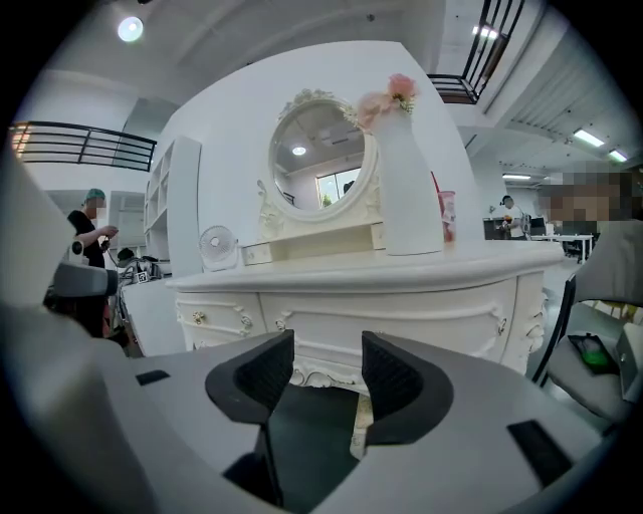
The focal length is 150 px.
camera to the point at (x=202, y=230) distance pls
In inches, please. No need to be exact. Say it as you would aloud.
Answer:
thirty-eight inches
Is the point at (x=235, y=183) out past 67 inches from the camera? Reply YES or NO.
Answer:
NO
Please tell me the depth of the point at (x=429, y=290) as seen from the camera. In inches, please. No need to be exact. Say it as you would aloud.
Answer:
five inches
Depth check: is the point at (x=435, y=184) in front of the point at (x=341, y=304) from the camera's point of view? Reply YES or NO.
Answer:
NO
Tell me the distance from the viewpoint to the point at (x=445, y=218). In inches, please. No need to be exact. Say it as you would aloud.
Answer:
thirteen inches
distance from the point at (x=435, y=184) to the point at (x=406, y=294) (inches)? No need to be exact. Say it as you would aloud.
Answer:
sixteen inches
